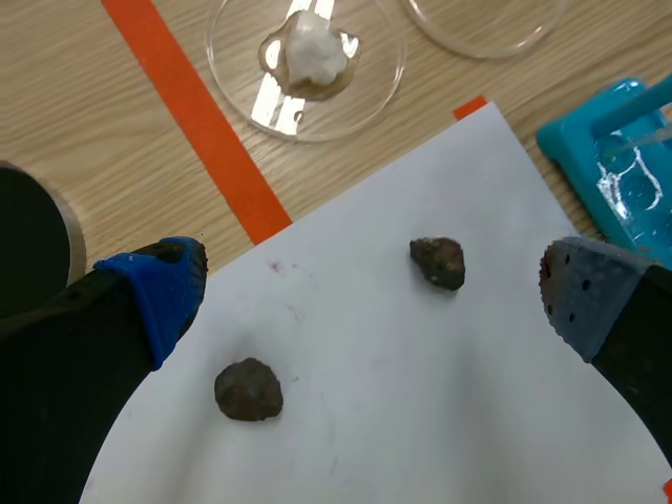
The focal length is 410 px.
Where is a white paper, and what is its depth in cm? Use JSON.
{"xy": [427, 396], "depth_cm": 18.6}
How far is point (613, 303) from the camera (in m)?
0.088
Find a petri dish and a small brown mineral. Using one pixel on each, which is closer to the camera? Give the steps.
Petri dish: at (238, 23), depth: about 19.5 cm
Small brown mineral: at (248, 394), depth: about 15.8 cm
Compare the depths: 15.8 < 19.5
Answer: small brown mineral
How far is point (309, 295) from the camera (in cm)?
18.5
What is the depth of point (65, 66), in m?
0.183
